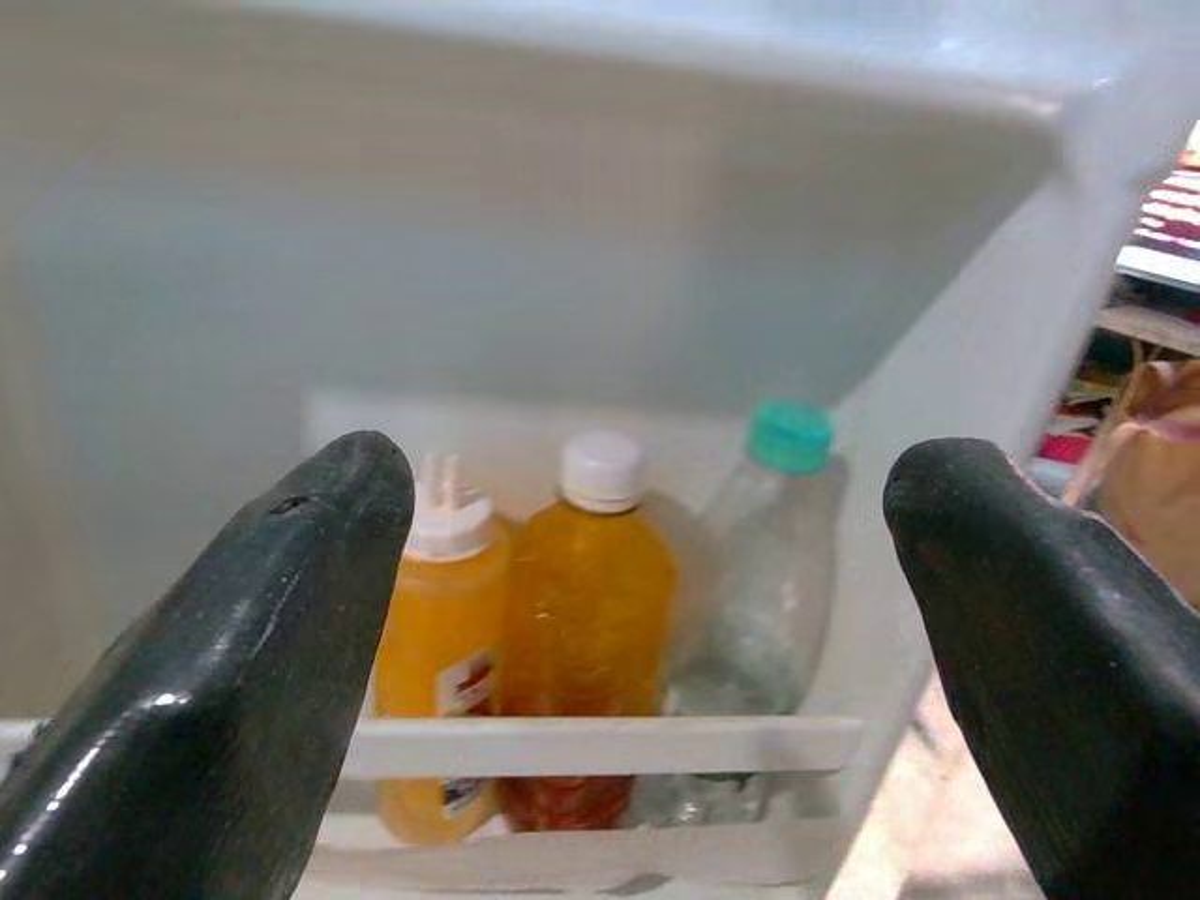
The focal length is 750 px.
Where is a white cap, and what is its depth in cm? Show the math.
Location: (602, 479)
Edges: (561, 472), (642, 472)
Size in pixels = 642 - 561 = 81 px
Physical size ≈ 2.6 cm
Distance = focal length · physical size / size in pixels = 750 · 2.6 / 81 = 24.1 cm
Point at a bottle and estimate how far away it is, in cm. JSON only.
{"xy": [593, 570], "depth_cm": 25.5}
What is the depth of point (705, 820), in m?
0.302
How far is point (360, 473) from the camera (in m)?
0.086
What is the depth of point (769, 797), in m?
0.299
